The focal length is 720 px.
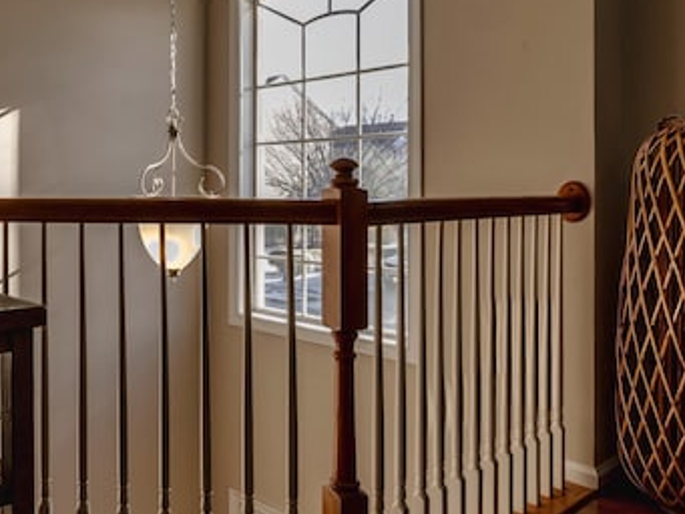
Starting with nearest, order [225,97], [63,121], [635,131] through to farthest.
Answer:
[635,131] → [63,121] → [225,97]

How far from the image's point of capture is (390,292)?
3.51m

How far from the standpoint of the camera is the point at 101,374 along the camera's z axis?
3521 mm

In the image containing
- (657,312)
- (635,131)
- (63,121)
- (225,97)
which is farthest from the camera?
(225,97)

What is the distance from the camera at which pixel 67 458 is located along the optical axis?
347 centimetres

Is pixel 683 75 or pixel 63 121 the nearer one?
pixel 683 75

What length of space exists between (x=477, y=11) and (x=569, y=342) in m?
1.34

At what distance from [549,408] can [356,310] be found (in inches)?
44.9

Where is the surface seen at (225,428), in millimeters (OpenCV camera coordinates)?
(-677, 982, 4124)

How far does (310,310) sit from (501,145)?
1.39 meters

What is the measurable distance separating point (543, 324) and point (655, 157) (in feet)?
2.35

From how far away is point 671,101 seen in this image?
271 cm

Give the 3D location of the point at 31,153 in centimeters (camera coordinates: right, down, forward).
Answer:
(-149, -49, 323)

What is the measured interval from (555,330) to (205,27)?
257 cm

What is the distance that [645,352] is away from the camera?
95.0 inches

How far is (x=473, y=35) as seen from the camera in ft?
9.74

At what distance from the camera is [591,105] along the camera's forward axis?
2643mm

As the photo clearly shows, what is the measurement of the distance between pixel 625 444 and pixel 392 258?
4.21ft

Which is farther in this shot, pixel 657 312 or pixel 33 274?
pixel 33 274

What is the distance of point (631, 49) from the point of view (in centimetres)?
278

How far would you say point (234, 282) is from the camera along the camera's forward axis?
4.08 meters

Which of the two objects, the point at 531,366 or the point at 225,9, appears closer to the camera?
the point at 531,366

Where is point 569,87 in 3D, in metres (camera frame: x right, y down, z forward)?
(0.80, -0.62, 2.69)
